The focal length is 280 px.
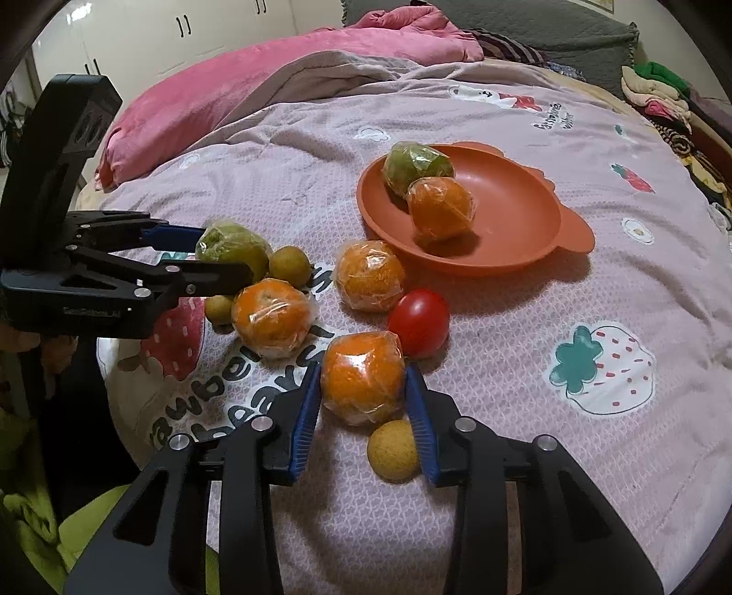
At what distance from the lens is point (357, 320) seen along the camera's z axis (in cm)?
14.8

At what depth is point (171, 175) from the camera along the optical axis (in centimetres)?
29.1

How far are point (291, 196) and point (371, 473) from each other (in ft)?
0.652

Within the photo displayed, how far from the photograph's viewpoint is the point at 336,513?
0.294 ft

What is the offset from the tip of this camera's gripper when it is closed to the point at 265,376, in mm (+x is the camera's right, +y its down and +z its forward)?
(-52, 3, 8)

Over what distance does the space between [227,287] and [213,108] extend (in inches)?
14.60

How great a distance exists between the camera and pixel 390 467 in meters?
0.092

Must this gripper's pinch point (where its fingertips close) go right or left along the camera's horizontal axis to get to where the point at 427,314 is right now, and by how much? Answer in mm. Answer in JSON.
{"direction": "right", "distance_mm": 27}

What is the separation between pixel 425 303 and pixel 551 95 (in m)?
0.663

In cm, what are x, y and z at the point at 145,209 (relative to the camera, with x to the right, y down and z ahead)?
(-24.1, -10.2, 23.0)

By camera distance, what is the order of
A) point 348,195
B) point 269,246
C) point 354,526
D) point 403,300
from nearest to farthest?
point 354,526, point 403,300, point 269,246, point 348,195

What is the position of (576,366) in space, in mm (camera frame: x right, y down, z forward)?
(105, 32, 105)

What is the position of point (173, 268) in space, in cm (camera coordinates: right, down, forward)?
(-8.5, -1.5, 10.5)

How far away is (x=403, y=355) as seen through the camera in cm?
12.4

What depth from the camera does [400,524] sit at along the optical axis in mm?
83

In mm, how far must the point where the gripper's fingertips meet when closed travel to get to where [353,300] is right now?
39

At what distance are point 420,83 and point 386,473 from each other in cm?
50.9

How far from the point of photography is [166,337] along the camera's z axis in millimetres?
158

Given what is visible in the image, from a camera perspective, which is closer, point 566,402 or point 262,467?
point 262,467

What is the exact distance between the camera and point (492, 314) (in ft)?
0.431

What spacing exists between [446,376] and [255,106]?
1.393ft

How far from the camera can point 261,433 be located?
7.0 cm

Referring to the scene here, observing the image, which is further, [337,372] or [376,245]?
[376,245]

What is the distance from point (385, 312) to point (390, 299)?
0.012m

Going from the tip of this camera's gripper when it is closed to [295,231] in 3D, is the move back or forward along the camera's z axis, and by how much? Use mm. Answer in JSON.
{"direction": "forward", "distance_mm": 56}

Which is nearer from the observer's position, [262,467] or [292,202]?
[262,467]

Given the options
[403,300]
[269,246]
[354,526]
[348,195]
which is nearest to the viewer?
[354,526]
